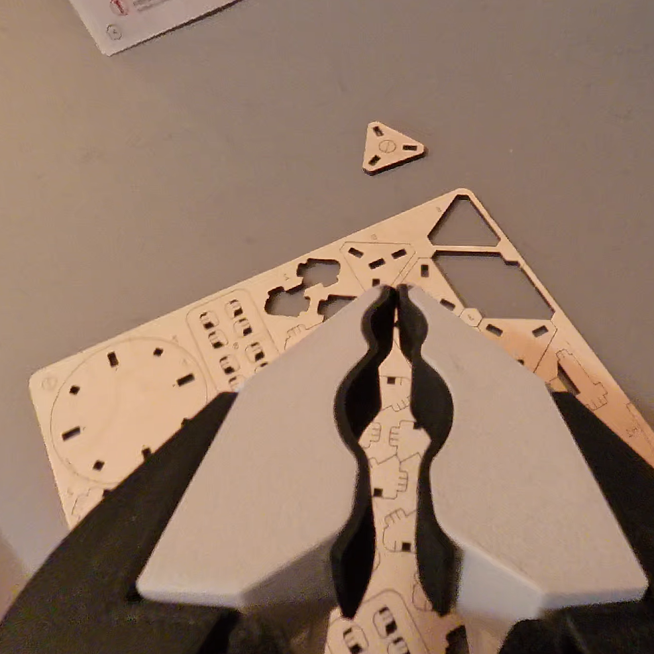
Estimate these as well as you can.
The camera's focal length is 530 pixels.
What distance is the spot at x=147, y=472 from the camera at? Somewhere near 8.5 centimetres.
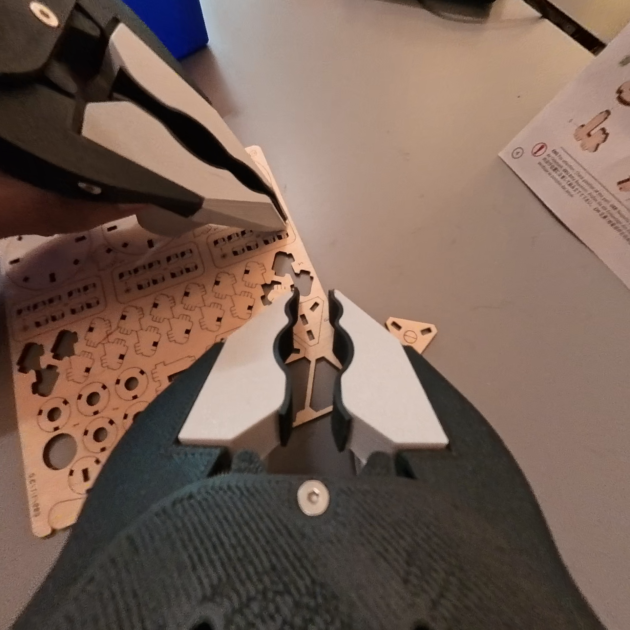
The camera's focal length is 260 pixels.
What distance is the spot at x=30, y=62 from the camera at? Somewhere near 7.2 centimetres.
